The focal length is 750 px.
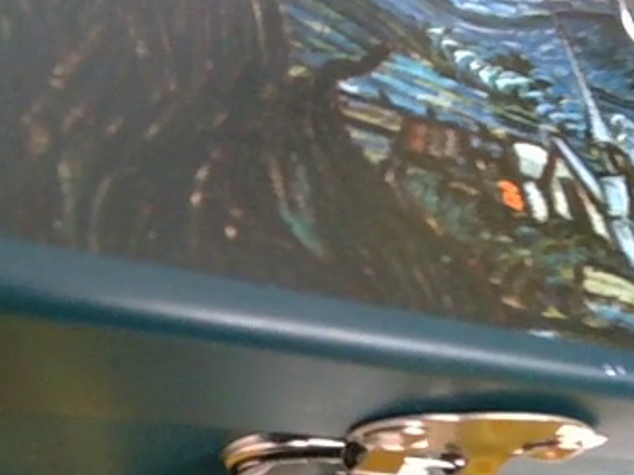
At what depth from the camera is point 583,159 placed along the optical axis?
7.0 centimetres

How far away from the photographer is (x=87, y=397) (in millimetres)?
50

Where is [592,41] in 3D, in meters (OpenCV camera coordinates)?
(0.029, -0.021, 0.082)

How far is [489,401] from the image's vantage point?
0.055 m

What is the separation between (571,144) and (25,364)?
0.168 ft

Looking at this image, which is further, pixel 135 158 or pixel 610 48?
pixel 610 48

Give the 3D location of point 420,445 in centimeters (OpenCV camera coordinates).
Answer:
(0.8, 1.7, 6.1)

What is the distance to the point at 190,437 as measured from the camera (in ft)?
0.209

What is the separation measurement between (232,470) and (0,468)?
0.86 inches

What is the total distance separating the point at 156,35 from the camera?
0.167ft

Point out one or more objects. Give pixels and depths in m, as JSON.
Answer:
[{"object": "silvery hasp", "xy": [468, 439], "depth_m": 0.060}]

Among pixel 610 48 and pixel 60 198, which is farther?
pixel 610 48

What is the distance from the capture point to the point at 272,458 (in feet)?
0.214

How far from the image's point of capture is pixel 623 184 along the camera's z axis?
0.235 feet

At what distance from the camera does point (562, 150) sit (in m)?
0.069

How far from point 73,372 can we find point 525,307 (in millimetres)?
32
